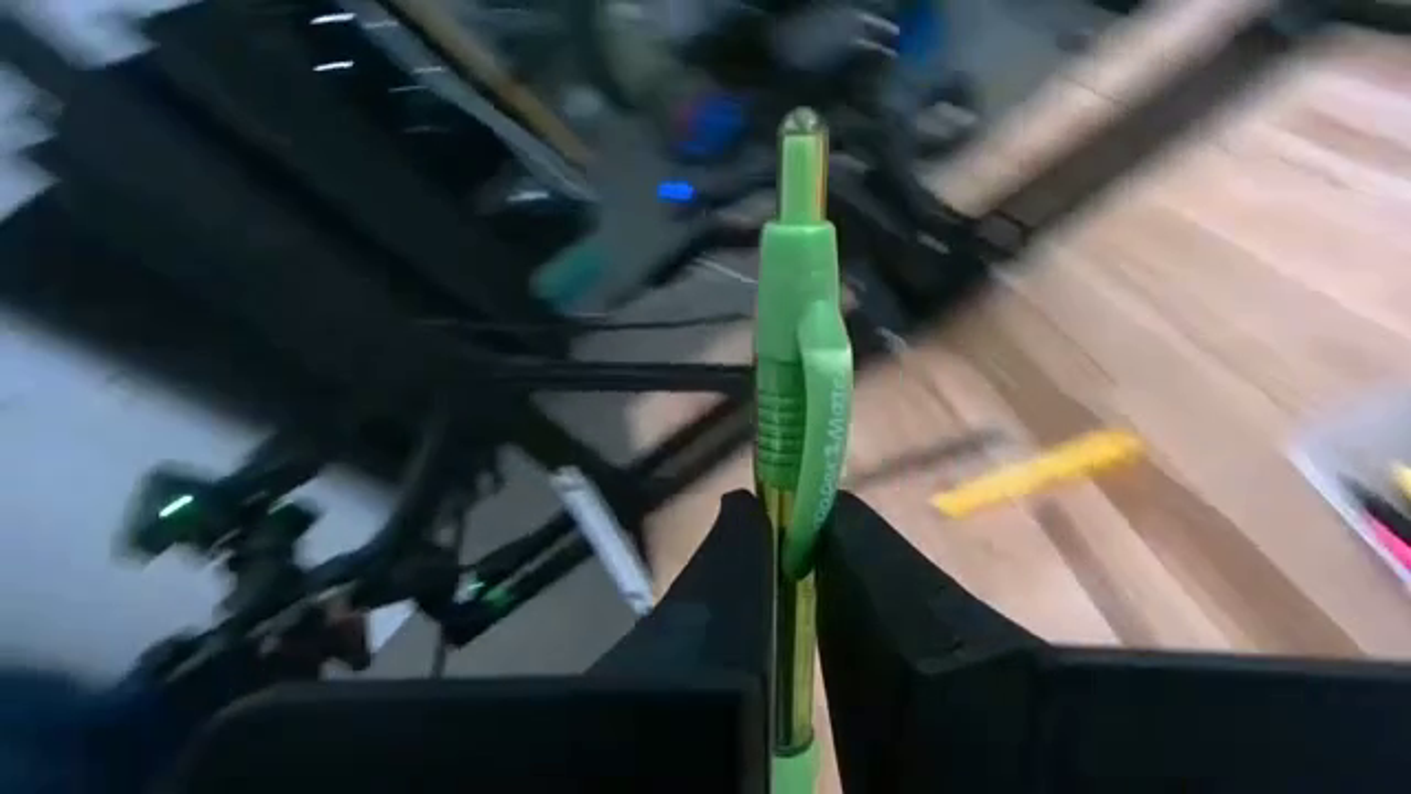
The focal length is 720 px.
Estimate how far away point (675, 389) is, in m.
0.646
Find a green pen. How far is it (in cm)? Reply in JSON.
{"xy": [801, 331], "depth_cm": 8.9}
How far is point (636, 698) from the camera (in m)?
0.035
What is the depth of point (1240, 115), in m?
0.560
